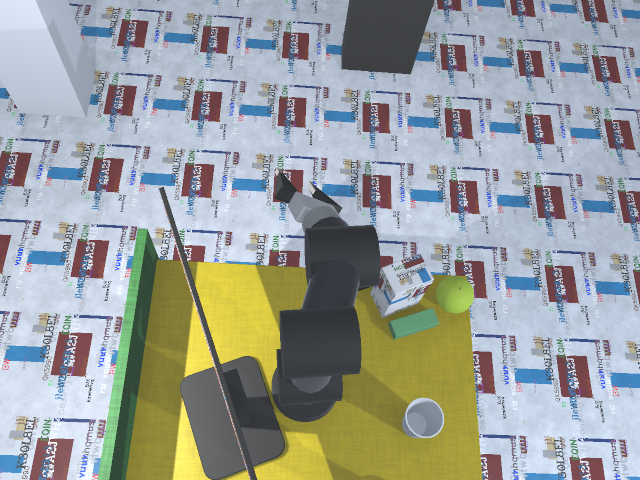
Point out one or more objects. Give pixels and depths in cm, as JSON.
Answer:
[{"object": "box", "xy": [401, 285], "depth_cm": 130.0}, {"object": "monitor", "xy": [213, 407], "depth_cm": 131.5}]

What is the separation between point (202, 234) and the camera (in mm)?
2405

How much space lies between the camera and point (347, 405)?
134.9 cm

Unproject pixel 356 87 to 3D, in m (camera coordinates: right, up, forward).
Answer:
(0.158, 0.659, 2.747)

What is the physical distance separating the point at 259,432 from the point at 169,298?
0.36 meters

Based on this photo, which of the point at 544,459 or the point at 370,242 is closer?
the point at 370,242

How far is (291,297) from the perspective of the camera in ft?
4.72

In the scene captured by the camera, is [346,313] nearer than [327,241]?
Yes

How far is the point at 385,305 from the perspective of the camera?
1379 millimetres

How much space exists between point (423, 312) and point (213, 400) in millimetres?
494

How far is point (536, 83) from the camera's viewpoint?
2836mm

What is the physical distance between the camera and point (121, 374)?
120.0 cm

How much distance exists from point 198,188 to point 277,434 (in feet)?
4.53

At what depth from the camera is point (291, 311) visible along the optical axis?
39.27 inches

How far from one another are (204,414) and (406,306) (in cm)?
49.6

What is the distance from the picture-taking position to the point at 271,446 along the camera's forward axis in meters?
1.29

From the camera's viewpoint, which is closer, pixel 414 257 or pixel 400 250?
pixel 414 257

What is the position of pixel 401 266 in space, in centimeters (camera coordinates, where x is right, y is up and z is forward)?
(16.9, -5.5, 131.8)
